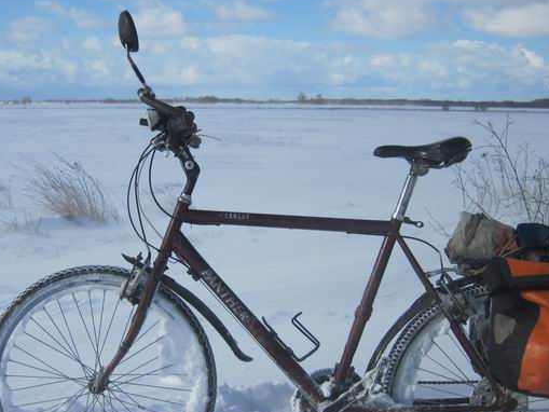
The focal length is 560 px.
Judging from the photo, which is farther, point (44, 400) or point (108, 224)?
point (108, 224)

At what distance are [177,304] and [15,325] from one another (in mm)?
657

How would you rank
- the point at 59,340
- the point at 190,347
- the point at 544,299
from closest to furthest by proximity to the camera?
the point at 544,299 < the point at 190,347 < the point at 59,340

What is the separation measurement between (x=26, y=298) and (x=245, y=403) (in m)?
1.11

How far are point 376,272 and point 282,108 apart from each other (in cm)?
4827

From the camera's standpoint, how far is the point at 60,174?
7.82 meters

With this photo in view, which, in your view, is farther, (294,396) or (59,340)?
(59,340)

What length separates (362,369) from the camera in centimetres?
306

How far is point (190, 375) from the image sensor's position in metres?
2.34

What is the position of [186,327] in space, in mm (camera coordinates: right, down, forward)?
(-368, 504, 2294)

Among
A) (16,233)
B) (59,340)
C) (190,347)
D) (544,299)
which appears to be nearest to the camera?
(544,299)

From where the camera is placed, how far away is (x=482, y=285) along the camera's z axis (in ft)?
7.33

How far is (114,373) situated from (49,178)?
4.74m

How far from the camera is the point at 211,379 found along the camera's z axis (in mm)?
2325

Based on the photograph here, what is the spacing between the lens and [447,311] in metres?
2.20

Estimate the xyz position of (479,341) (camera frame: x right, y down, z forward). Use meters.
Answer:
(0.83, 0.55, 2.28)

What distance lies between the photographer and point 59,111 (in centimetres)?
3614

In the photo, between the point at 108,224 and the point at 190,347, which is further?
the point at 108,224

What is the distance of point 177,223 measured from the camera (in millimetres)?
2206

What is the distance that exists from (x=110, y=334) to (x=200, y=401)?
1323mm

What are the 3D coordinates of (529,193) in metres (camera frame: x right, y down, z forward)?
(2.88, -0.14, 6.44)

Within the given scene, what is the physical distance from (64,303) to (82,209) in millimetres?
2615

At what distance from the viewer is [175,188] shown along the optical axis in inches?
337
